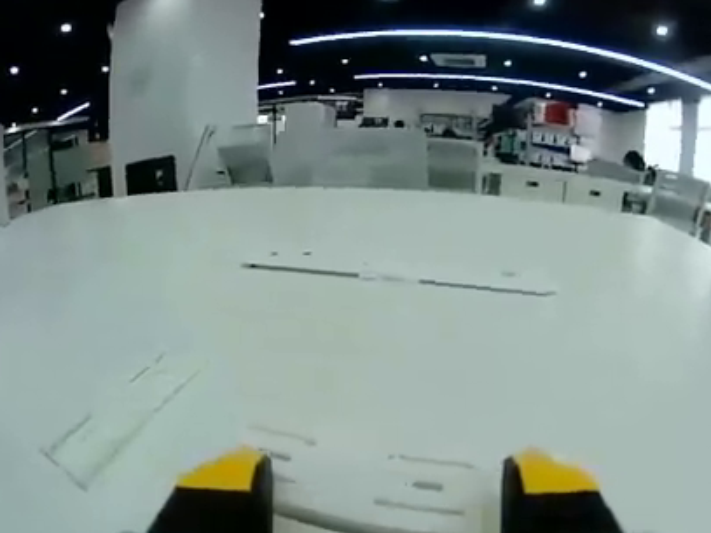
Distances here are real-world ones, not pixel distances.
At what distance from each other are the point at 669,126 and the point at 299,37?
558.7 centimetres

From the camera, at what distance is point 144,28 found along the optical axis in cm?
212.1

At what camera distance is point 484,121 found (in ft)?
16.846

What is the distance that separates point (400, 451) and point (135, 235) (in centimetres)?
56.7

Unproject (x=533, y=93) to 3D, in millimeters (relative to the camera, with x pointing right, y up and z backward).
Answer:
(2829, 2868, -5012)

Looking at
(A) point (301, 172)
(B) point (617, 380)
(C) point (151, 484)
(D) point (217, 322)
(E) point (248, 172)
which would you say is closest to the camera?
(C) point (151, 484)

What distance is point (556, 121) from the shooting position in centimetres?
491.6

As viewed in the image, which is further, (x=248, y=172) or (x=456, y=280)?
(x=248, y=172)

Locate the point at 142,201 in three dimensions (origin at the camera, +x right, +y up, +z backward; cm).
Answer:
(-62.8, 19.4, -94.2)

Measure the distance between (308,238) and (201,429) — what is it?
1.092 feet

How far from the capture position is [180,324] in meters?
0.246

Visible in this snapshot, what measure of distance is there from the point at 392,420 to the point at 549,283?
227 millimetres

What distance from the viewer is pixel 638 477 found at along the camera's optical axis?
3.95 inches

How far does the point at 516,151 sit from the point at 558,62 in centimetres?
190.0

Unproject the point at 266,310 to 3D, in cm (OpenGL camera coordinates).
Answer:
(-6.6, -3.2, -26.7)

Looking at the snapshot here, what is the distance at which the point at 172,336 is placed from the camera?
0.228m

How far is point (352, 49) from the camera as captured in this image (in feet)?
15.948

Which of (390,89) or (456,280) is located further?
(390,89)

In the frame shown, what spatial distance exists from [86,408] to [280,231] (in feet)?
1.233

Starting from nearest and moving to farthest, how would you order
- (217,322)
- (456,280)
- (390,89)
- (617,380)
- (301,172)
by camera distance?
(617,380)
(217,322)
(456,280)
(301,172)
(390,89)

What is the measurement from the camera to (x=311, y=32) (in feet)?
13.696

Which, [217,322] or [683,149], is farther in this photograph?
[683,149]

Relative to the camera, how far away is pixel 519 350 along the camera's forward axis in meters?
0.205
